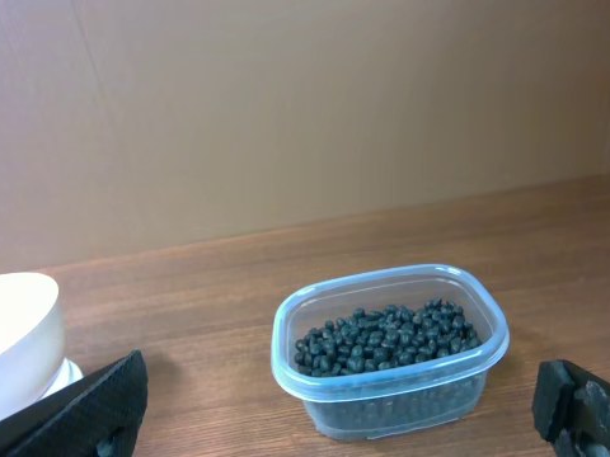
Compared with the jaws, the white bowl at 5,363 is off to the left.
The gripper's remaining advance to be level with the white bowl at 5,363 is 5.3 inches.
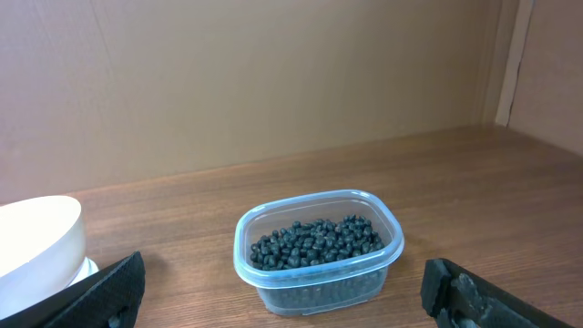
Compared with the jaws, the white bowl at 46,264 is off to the left.
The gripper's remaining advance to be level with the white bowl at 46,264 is 5.3 inches.
